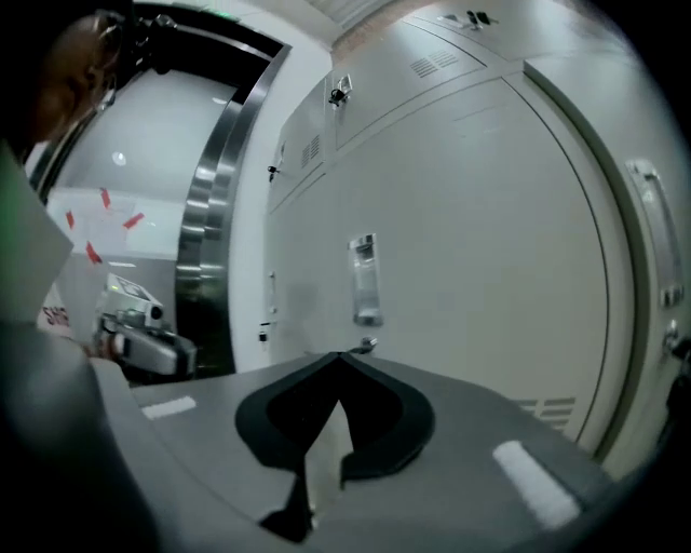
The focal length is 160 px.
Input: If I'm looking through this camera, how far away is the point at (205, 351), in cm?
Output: 32.6 cm.
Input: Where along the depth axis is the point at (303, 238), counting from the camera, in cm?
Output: 30.3 cm.
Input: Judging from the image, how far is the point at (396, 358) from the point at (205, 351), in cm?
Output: 46.7 cm.
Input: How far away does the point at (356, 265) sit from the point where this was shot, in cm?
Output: 20.7 cm.
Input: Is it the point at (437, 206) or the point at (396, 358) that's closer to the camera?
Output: The point at (437, 206).
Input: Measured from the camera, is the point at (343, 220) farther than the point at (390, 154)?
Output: Yes.
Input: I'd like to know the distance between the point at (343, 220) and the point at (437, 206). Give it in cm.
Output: 12.8 cm.
